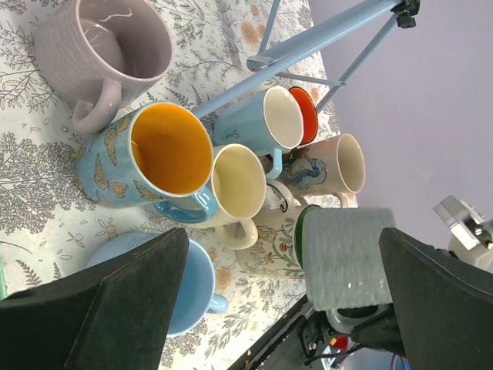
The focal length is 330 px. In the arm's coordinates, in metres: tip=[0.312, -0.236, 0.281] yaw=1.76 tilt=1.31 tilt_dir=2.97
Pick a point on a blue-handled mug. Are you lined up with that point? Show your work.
Blue-handled mug: pixel (133, 161)
Where the gripper would land if lowered vertically: (61, 252)
Gap right in the picture ≈ 0.002 m
Gap up in the picture ≈ 0.066 m
Picture right, in the arm's axes = (cos(yaw), sin(yaw)) = (cos(1.76), sin(1.76)) = (-0.188, 0.982)
Picture up, in the arm's axes = (-sin(yaw), cos(yaw)) = (-0.982, -0.188)
Move = gap right × picture right + gap up × picture up = 0.002 × (-0.188, 0.982) + 0.066 × (-0.982, -0.188) = (-0.065, -0.010) m
Goal = tip + move = (0.312, -0.236) + (-0.065, -0.010) = (0.247, -0.246) m
Distance to move = √((-0.065)² + (-0.010)²) = 0.066 m
Lined up (within 0.02 m)? 0.066 ≥ 0.02, so no
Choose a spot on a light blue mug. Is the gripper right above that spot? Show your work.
Light blue mug: pixel (258, 123)
Where the gripper would land if lowered vertically: (61, 252)
Gap right in the picture ≈ 0.154 m
Gap up in the picture ≈ 0.160 m
Picture right, in the arm's axes = (cos(yaw), sin(yaw)) = (cos(1.76), sin(1.76)) = (-0.188, 0.982)
Picture up, in the arm's axes = (-sin(yaw), cos(yaw)) = (-0.982, -0.188)
Move = gap right × picture right + gap up × picture up = 0.154 × (-0.188, 0.982) + 0.160 × (-0.982, -0.188) = (-0.186, 0.121) m
Goal = tip + move = (0.312, -0.236) + (-0.186, 0.121) = (0.126, -0.115) m
Distance to move = √((-0.186)² + 0.121²) = 0.222 m
Lined up (within 0.02 m)? 0.222 ≥ 0.02, so no
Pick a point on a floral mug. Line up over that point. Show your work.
Floral mug: pixel (271, 260)
Where the gripper would land if lowered vertically: (61, 252)
Gap right in the picture ≈ 0.227 m
Gap up in the picture ≈ 0.000 m
Picture right, in the arm's axes = (cos(yaw), sin(yaw)) = (cos(1.76), sin(1.76)) = (-0.188, 0.982)
Picture up, in the arm's axes = (-sin(yaw), cos(yaw)) = (-0.982, -0.188)
Move = gap right × picture right + gap up × picture up = 0.227 × (-0.188, 0.982) + 0.000 × (-0.982, -0.188) = (-0.043, 0.223) m
Goal = tip + move = (0.312, -0.236) + (-0.043, 0.223) = (0.269, -0.013) m
Distance to move = √((-0.043)² + 0.223²) = 0.227 m
Lined up to begin with (within 0.02 m)? 0.227 ≥ 0.02, so no
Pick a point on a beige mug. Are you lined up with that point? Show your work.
Beige mug: pixel (104, 40)
Where the gripper would land if lowered vertically: (61, 252)
Gap right in the picture ≈ 0.001 m
Gap up in the picture ≈ 0.227 m
Picture right, in the arm's axes = (cos(yaw), sin(yaw)) = (cos(1.76), sin(1.76)) = (-0.188, 0.982)
Picture up, in the arm's axes = (-sin(yaw), cos(yaw)) = (-0.982, -0.188)
Move = gap right × picture right + gap up × picture up = 0.001 × (-0.188, 0.982) + 0.227 × (-0.982, -0.188) = (-0.223, -0.042) m
Goal = tip + move = (0.312, -0.236) + (-0.223, -0.042) = (0.089, -0.278) m
Distance to move = √((-0.223)² + (-0.042)²) = 0.227 m
Lined up (within 0.02 m)? 0.227 ≥ 0.02, so no
